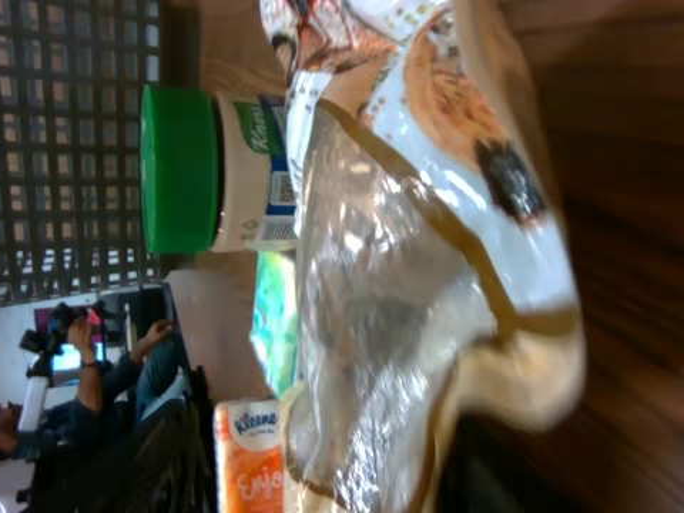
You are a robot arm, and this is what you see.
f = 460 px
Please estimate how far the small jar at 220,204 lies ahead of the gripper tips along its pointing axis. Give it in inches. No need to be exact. 4 in
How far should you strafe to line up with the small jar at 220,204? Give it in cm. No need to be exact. 4 cm left
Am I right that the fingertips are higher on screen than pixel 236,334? no
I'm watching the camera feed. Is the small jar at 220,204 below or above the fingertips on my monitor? above
